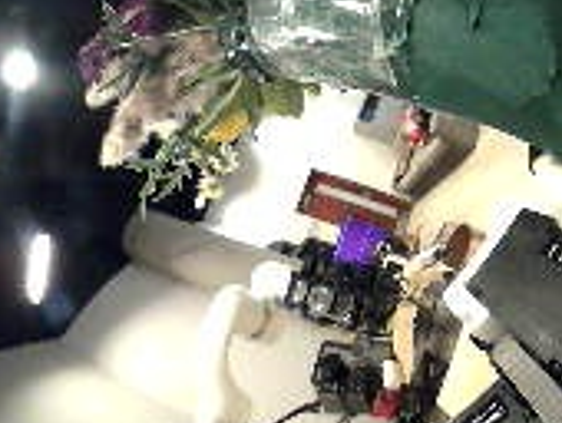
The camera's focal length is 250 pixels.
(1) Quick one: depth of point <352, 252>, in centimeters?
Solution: 206.0 cm from the camera.
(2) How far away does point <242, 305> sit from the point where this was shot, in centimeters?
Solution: The depth is 37.1 cm.
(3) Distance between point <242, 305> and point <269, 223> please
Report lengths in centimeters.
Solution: Close to 393.7 cm.
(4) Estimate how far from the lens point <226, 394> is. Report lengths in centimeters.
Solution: That's 29.6 cm.
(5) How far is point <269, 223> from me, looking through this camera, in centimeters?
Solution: 430.6 cm, roughly.
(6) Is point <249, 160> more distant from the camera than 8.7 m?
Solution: No
